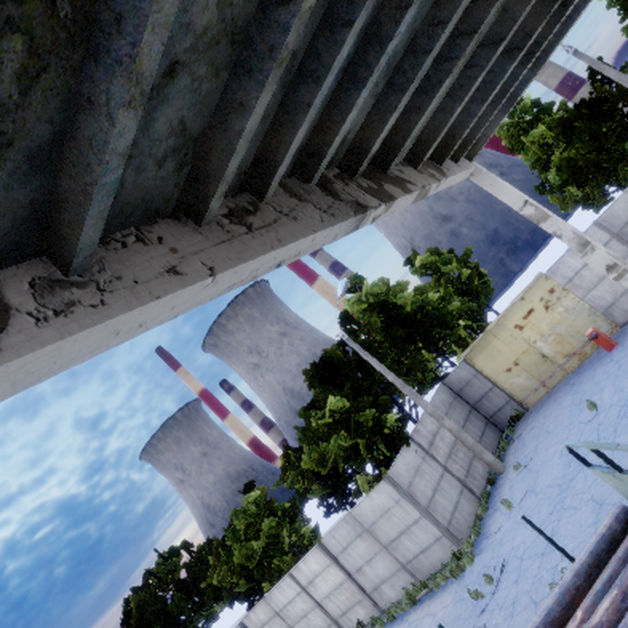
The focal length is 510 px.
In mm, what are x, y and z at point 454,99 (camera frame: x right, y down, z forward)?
(2121, -3305, 7767)

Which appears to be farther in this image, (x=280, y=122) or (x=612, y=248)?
(x=612, y=248)

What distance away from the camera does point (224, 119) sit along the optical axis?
11.2ft

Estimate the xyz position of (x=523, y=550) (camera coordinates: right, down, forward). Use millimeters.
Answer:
(6112, 6907, 16513)

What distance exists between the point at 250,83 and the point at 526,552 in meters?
16.8

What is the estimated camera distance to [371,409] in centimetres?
2405

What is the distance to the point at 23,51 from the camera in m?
1.91

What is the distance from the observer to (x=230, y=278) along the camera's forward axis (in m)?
3.78

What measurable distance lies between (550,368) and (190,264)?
81.7ft

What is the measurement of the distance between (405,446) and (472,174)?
1437 cm

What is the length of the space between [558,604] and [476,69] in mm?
6758

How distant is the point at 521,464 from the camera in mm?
21870

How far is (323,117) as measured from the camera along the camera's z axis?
17.3 ft

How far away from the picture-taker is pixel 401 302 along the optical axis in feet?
106

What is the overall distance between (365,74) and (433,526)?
19.1 m

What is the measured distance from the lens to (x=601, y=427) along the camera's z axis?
1796cm

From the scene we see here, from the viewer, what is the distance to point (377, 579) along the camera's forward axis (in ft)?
74.9

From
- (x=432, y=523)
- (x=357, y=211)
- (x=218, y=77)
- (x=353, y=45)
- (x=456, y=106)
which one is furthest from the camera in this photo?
(x=432, y=523)

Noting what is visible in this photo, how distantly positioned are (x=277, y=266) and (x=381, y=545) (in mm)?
20489

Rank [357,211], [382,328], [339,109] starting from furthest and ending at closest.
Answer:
[382,328] → [357,211] → [339,109]

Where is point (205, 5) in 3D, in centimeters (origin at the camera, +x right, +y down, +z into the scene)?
(-60, -171, 265)

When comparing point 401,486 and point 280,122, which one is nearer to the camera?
point 280,122

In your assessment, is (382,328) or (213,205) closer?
(213,205)
